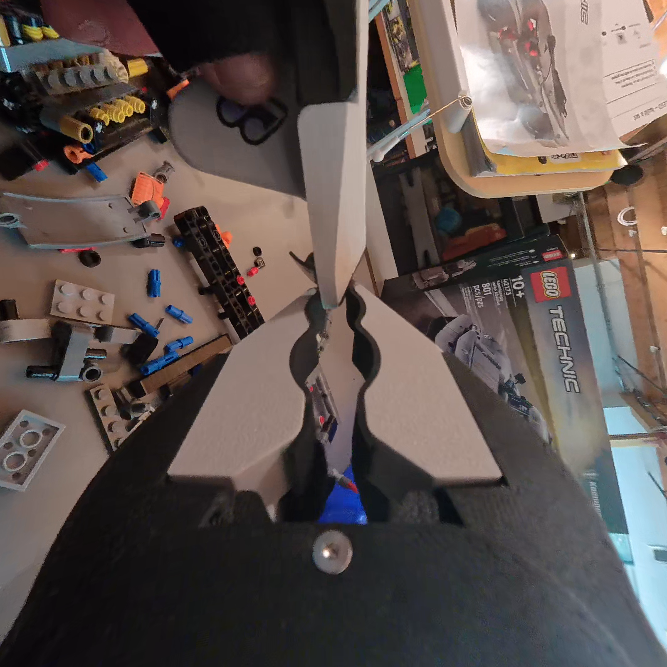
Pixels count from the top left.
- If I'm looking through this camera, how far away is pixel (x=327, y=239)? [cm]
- 10.2 cm.
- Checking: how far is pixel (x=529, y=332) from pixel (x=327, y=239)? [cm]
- 44.3 cm.
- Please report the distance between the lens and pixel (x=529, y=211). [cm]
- 105.7 cm.
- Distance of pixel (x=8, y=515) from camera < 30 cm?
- Yes.
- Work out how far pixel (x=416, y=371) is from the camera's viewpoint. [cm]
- 8.8 cm.
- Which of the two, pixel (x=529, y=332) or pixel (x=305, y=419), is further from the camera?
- Pixel (x=529, y=332).
